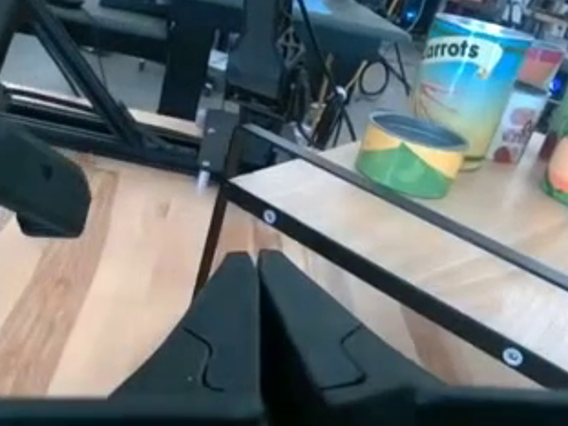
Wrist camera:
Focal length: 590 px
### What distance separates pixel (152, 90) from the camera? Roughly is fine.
112 cm.

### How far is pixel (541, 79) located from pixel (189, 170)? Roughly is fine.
36 cm.

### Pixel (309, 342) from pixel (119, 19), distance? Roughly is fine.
108 cm.

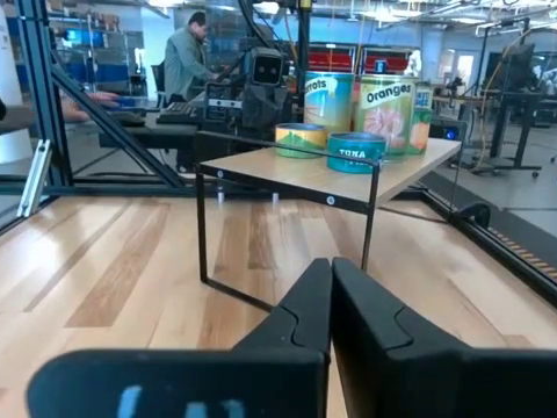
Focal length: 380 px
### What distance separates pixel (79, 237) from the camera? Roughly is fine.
57 cm.

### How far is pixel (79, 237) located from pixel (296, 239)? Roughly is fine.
32 cm.

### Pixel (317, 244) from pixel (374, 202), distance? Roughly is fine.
27 cm.

